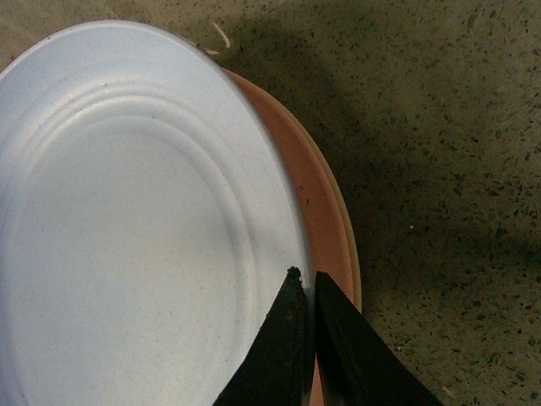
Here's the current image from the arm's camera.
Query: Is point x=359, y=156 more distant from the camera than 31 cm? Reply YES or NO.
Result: NO.
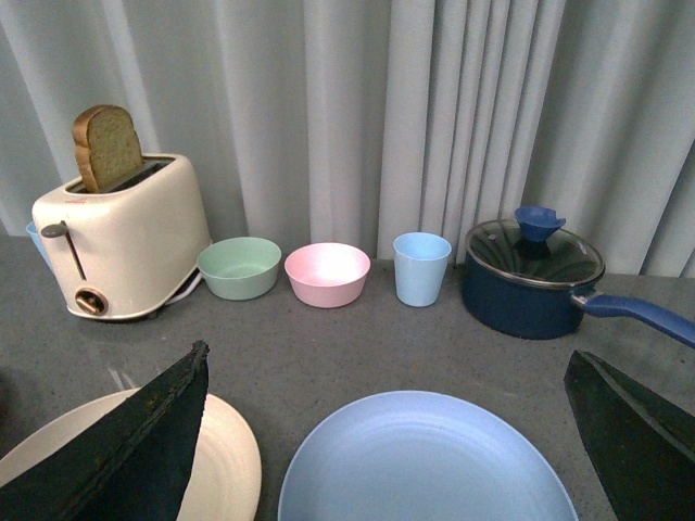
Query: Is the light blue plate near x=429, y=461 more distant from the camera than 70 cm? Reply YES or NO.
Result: NO.
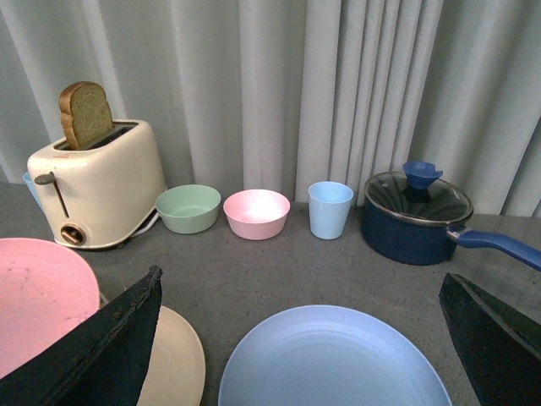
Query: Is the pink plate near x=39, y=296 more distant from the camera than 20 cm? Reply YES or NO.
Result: YES.
